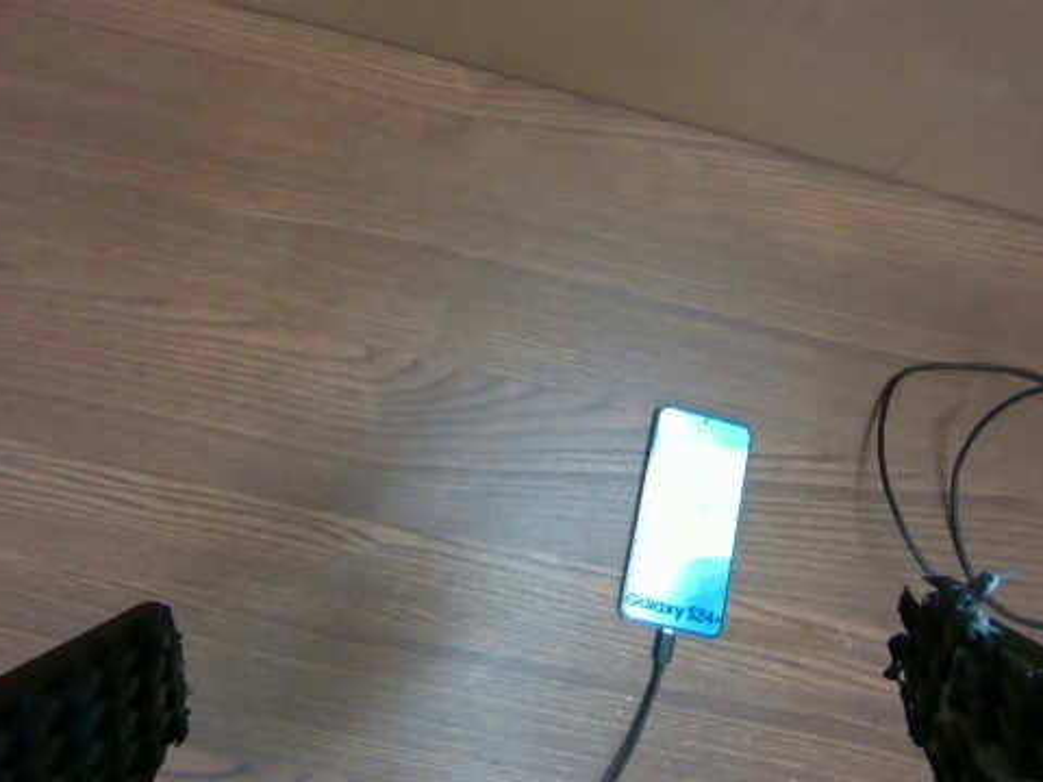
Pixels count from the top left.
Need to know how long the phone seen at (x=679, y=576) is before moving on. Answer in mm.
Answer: around 157 mm
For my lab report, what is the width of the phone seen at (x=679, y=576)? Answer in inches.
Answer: around 2.9 in
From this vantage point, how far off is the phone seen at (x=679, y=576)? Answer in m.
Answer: around 0.504 m
